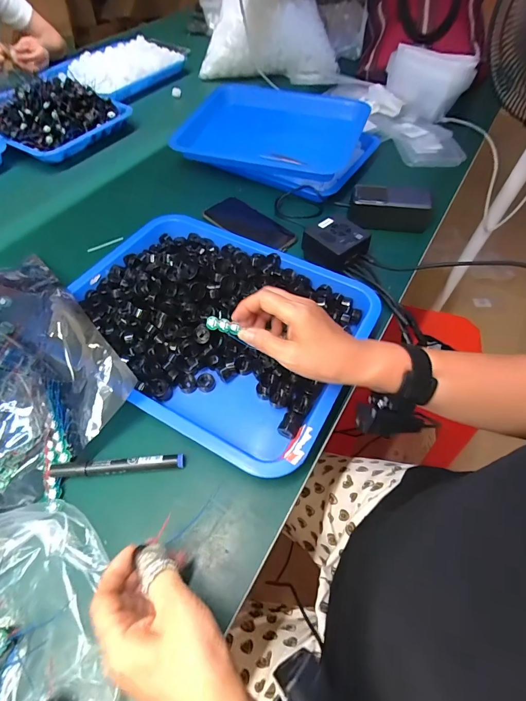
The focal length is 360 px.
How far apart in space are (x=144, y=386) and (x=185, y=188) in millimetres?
475

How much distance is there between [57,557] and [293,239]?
51.6 centimetres

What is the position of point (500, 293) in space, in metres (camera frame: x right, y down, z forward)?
(0.965, -0.231, 1.450)

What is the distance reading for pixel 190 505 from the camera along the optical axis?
36.2cm

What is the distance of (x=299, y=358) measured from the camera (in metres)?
0.34

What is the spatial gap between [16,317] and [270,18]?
83.4 centimetres

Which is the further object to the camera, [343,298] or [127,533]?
[343,298]

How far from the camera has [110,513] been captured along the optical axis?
35.7cm

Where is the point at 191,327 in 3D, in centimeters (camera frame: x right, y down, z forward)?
(-8.7, -2.8, 43.2)

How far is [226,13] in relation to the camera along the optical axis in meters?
0.86

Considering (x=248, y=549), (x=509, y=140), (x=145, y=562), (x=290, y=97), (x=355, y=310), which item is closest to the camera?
(x=145, y=562)

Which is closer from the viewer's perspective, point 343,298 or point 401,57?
point 343,298

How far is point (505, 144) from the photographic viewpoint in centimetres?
89.8

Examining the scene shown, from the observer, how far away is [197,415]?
421 millimetres

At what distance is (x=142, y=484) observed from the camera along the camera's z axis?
0.37 metres

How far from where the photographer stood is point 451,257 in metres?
1.60

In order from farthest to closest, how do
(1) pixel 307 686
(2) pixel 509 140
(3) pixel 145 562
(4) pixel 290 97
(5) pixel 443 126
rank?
(2) pixel 509 140 → (5) pixel 443 126 → (4) pixel 290 97 → (3) pixel 145 562 → (1) pixel 307 686

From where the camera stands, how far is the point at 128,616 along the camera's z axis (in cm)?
24.7

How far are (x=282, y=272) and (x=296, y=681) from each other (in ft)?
1.44

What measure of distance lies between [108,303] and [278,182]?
37.5 cm

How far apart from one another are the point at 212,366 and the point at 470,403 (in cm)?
28.2

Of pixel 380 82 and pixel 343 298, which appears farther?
pixel 380 82

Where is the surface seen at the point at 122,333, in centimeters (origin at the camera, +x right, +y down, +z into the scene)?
(-17.3, -2.1, 44.0)
